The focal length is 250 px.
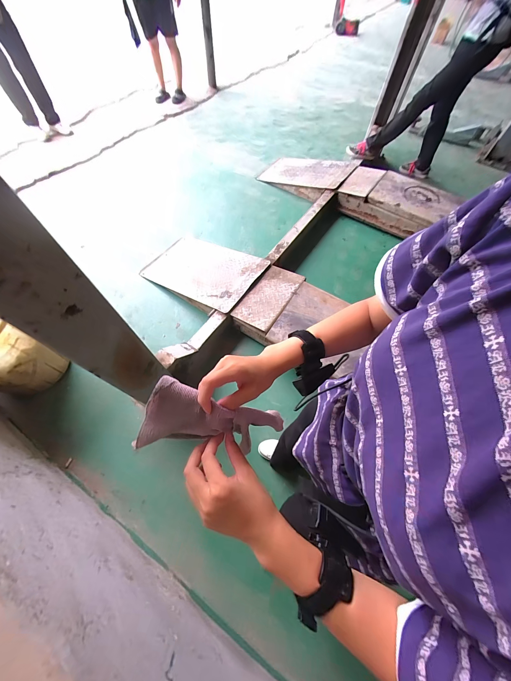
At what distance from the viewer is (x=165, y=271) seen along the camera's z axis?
1.692 meters

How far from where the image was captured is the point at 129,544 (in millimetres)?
942

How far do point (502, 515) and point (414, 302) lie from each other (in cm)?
19.7

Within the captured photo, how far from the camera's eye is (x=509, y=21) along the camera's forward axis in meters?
1.455

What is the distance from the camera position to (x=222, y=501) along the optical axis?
26.9 cm

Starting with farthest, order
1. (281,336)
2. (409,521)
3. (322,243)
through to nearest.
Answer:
(322,243)
(281,336)
(409,521)

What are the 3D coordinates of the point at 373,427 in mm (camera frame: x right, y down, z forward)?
(115, 85, 240)

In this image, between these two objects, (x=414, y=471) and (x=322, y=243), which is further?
(x=322, y=243)

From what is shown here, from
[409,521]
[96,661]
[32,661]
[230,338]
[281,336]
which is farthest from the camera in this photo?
[230,338]

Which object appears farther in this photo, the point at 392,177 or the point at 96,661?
the point at 392,177

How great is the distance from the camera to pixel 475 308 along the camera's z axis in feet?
0.576

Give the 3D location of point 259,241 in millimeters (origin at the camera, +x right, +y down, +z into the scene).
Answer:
(27, -753, 1861)

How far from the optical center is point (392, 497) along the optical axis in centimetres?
19.9

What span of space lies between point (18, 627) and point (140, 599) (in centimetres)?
34.8

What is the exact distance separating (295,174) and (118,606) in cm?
278.7

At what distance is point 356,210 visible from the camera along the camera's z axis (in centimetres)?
193.8

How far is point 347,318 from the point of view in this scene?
381 millimetres

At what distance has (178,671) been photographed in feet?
2.025

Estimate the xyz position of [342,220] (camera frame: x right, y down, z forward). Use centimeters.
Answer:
(68.7, -94.5, 194.3)

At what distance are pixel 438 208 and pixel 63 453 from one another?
9.112 ft

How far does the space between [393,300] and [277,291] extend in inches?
47.08

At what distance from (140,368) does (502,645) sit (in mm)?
909

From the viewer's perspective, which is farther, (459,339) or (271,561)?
(271,561)
